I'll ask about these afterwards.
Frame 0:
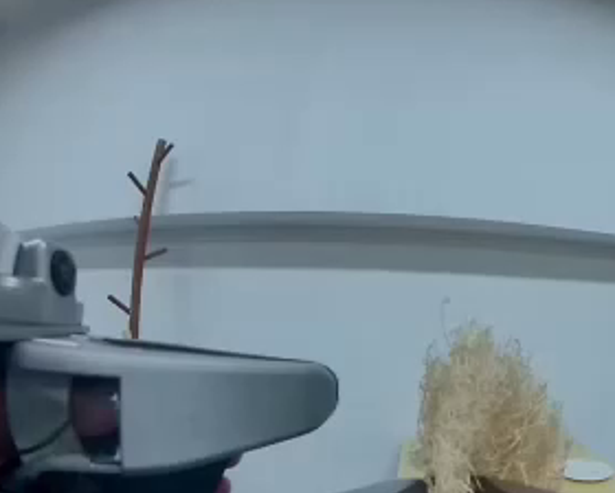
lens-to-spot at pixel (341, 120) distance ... 47.4 in
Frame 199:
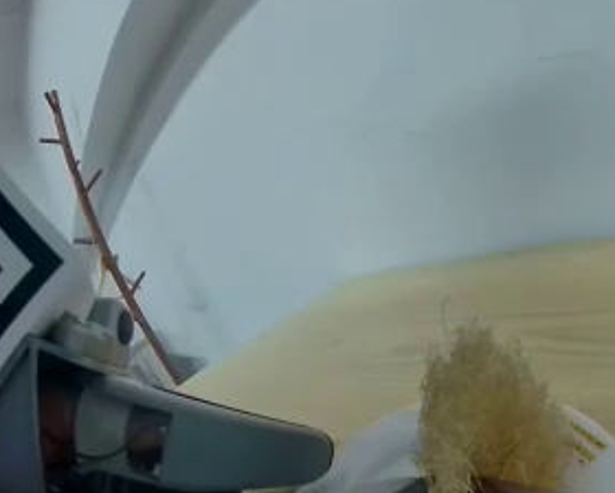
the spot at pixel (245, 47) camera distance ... 28.3 in
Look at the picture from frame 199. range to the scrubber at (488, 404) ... 3.5 in
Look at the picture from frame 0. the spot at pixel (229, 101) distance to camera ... 53.3 in
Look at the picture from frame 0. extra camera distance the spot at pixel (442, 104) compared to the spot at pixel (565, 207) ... 8.7 in
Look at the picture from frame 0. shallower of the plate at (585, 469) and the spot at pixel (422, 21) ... the plate at (585, 469)
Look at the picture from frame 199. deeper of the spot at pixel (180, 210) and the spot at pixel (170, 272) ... the spot at pixel (170, 272)
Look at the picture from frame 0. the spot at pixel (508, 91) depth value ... 43.0 in
